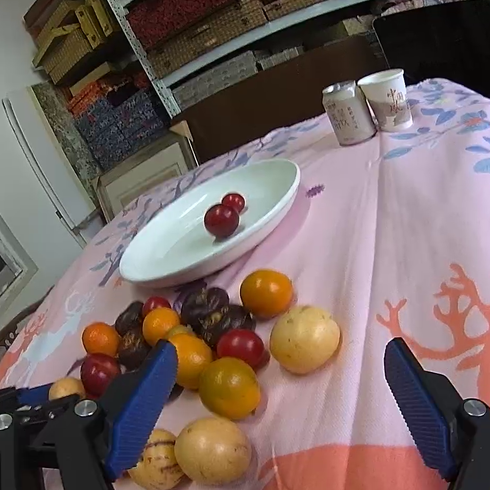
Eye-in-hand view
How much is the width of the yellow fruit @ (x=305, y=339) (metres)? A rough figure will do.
Looks like 0.04 metres.
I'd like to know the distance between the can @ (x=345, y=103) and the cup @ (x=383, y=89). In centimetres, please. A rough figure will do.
Around 6 centimetres, point to point.
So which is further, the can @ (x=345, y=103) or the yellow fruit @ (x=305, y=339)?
That would be the can.
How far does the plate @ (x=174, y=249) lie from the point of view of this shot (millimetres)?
Estimated at 418 millimetres.
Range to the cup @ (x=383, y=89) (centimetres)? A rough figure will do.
The camera is 39 centimetres from the cup @ (x=383, y=89).
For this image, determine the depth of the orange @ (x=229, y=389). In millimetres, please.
Approximately 169 millimetres.
